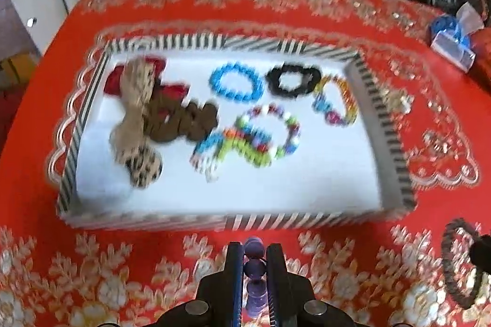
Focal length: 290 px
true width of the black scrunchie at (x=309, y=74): 0.064 m
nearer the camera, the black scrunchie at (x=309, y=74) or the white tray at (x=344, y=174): the white tray
